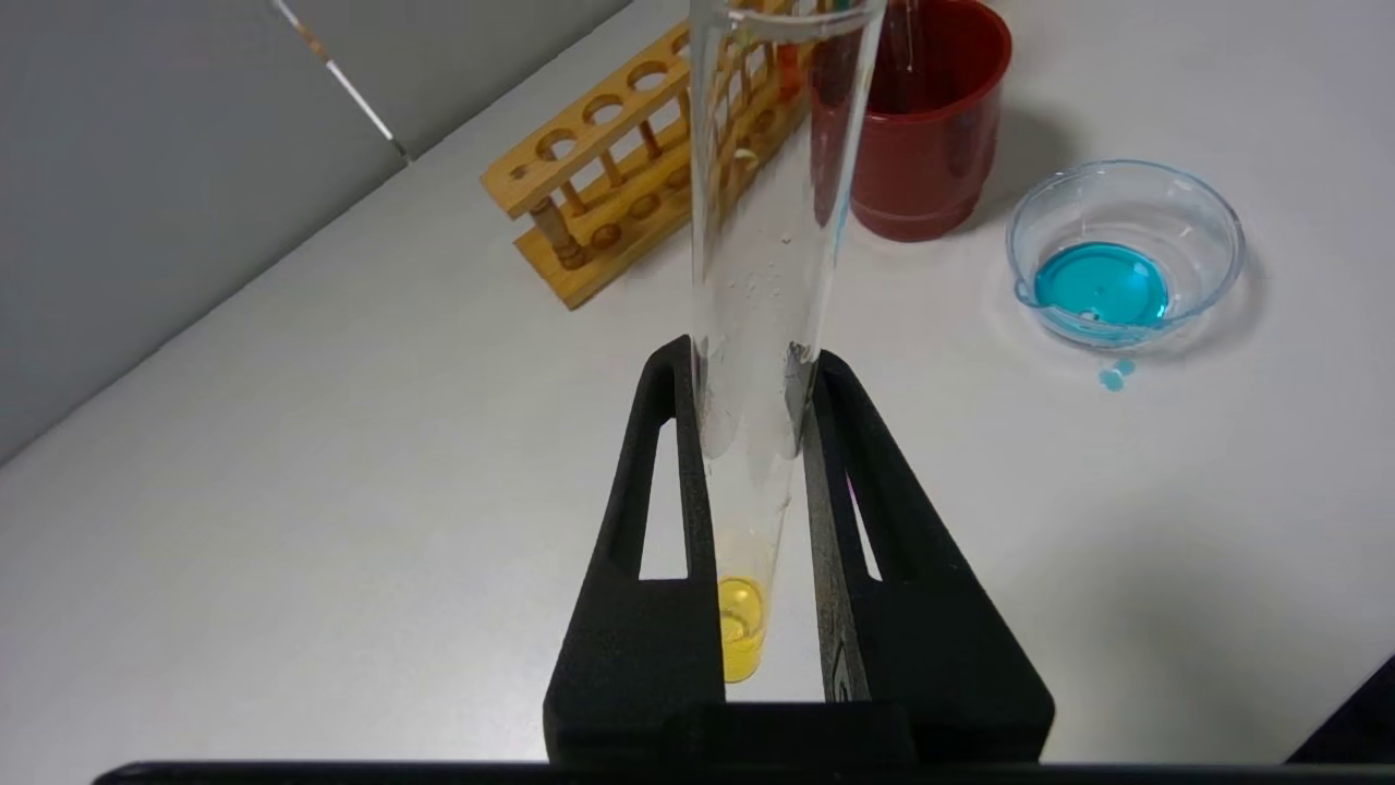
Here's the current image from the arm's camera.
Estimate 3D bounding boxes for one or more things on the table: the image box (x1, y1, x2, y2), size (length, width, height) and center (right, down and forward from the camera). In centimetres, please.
- clear glass bowl: [1007, 160, 1246, 349]; [11.6, 8.4, 2.6]; [19.9, -6.9, 32.7] cm

